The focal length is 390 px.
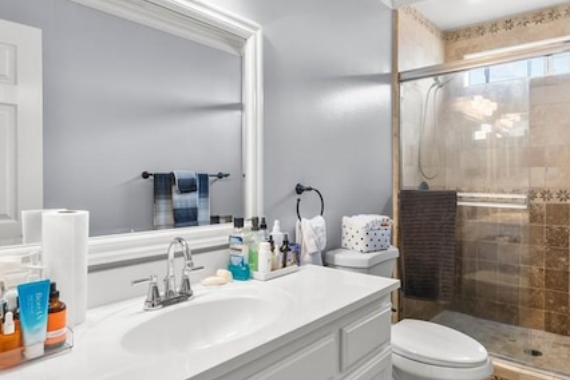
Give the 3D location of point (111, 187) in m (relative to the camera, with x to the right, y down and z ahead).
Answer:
(-0.53, -0.01, 1.30)

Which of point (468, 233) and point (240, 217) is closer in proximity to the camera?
point (240, 217)

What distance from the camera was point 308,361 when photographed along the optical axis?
1.03 metres

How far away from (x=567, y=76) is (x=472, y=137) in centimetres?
107

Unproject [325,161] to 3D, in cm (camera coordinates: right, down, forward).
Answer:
(22, -15, 203)

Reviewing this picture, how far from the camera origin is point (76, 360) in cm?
87

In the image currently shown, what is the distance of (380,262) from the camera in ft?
6.49

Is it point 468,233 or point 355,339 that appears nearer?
point 355,339

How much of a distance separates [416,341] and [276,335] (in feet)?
3.67

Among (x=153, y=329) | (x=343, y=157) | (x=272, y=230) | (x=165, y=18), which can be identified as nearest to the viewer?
(x=153, y=329)

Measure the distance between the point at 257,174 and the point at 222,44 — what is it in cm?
53

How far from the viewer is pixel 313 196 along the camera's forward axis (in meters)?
1.96

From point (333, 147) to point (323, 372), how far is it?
125 centimetres

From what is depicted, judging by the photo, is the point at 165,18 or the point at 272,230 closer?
the point at 165,18

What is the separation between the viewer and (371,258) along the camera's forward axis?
6.24 ft

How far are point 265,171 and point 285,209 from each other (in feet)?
0.70

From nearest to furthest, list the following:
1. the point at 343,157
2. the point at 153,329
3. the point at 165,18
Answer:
the point at 153,329 → the point at 165,18 → the point at 343,157

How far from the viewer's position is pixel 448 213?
232 centimetres

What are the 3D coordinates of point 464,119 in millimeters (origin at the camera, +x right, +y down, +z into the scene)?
(1106, -431, 2301)

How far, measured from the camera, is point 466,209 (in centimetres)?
231

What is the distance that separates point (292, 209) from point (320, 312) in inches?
31.9

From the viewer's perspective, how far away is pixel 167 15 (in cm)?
143

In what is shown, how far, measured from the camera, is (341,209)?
2.14 m
